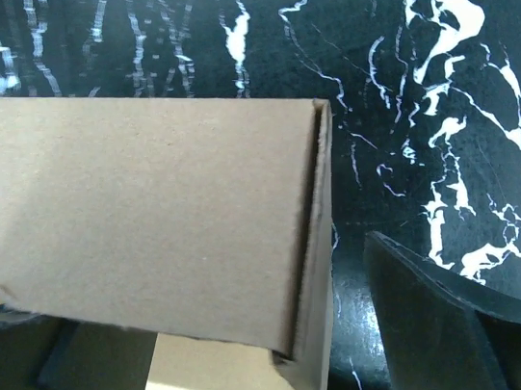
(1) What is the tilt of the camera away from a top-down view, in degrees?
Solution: About 16°.
